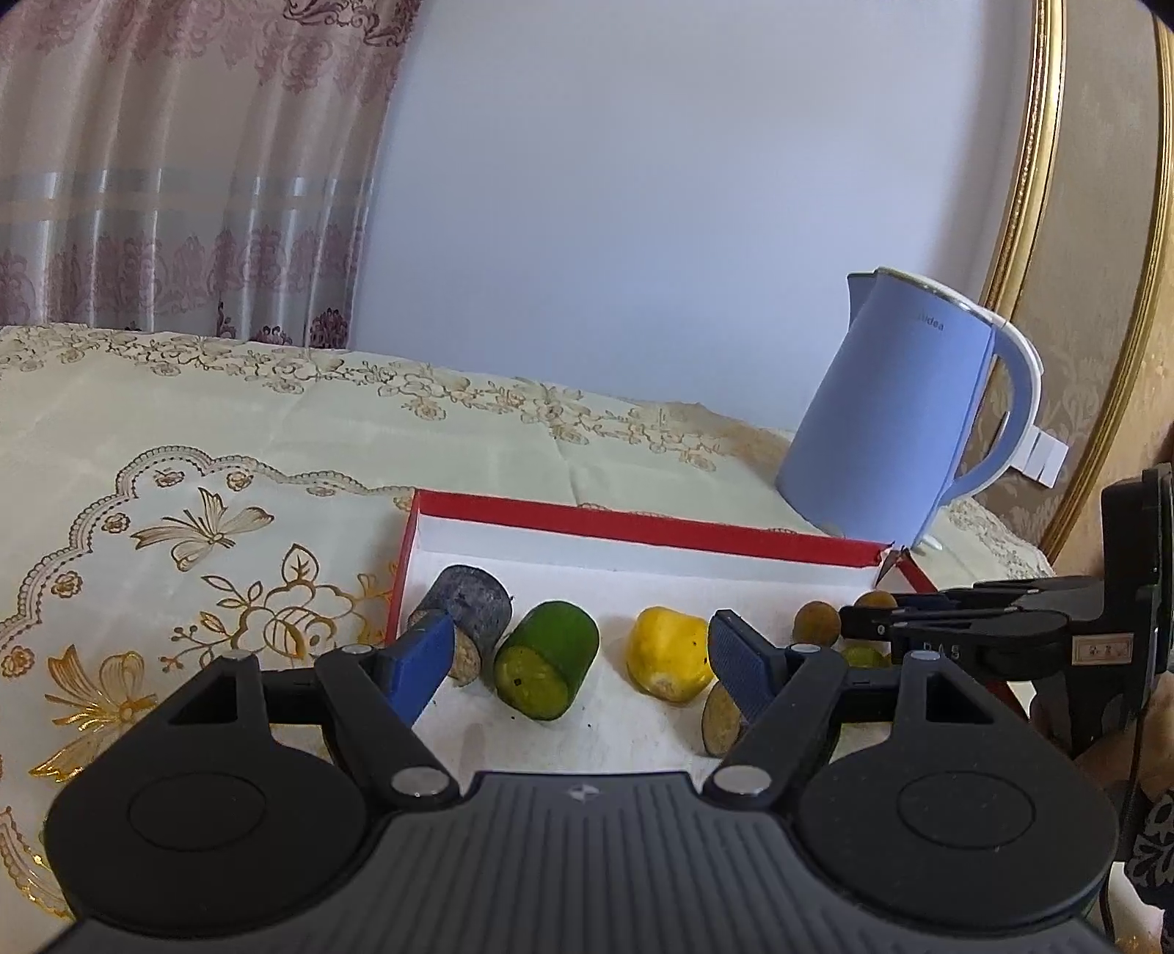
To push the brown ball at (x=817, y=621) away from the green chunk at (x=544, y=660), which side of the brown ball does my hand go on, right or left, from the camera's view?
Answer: left
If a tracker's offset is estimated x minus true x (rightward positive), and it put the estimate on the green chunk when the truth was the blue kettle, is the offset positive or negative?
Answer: negative
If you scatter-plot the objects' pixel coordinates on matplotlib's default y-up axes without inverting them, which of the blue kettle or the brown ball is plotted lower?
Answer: the blue kettle
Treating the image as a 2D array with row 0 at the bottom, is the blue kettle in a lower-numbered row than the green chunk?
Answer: no
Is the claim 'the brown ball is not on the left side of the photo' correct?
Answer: yes
